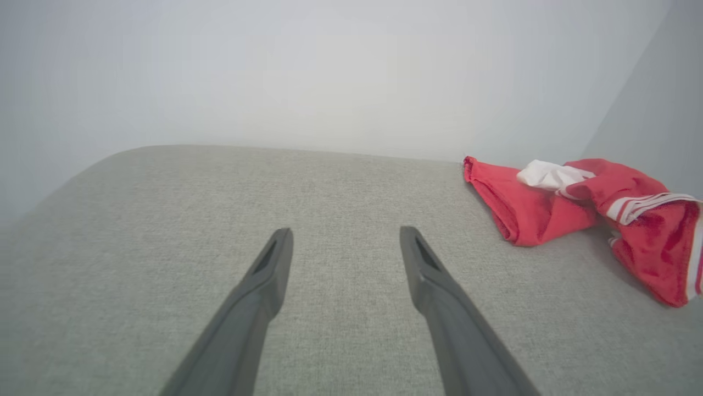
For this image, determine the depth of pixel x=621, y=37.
521 mm
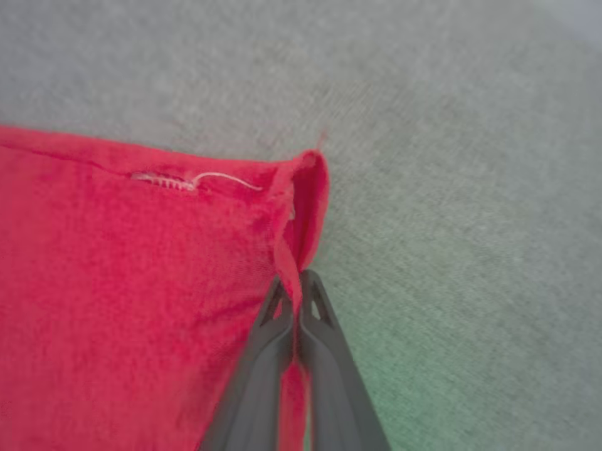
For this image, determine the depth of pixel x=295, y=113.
124 mm
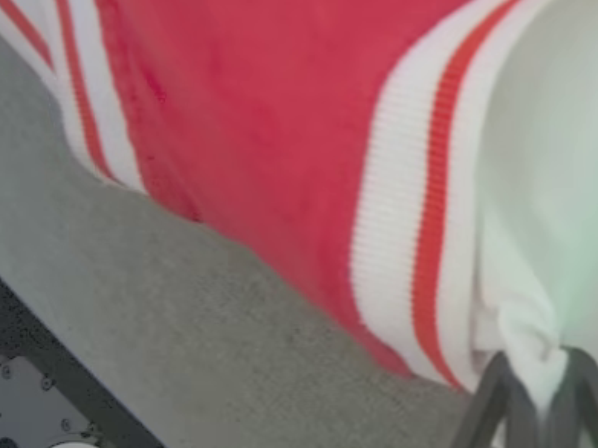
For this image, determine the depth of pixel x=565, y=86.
118 mm
